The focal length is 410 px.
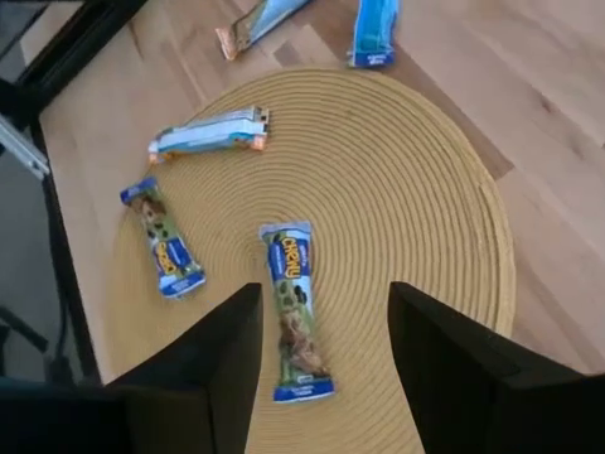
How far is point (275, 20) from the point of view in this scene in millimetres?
390

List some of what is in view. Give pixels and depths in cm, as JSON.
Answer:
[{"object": "multicoloured bar", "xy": [293, 309], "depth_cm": 29.7}]

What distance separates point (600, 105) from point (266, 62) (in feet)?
0.903

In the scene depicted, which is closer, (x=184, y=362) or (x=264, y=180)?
(x=184, y=362)

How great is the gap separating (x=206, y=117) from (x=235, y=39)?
0.084 m

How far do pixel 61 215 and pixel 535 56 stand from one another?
20.21 inches

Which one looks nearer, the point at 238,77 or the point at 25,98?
the point at 238,77

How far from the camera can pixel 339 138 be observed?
1.116ft

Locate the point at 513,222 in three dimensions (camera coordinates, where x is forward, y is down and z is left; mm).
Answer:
(270, -3, -137)

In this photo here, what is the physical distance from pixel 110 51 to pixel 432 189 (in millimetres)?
465

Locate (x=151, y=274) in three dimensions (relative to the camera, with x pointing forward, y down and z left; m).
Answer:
(0.394, 0.046, 0.148)

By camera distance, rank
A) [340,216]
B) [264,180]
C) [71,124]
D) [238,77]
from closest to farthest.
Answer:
[340,216], [264,180], [238,77], [71,124]

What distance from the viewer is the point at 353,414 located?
284 mm

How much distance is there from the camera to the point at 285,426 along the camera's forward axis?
0.990 ft

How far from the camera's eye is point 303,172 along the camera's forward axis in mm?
347

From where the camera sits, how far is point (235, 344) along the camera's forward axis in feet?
0.234

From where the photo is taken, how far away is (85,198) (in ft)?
1.556

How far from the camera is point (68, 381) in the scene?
37.6 centimetres
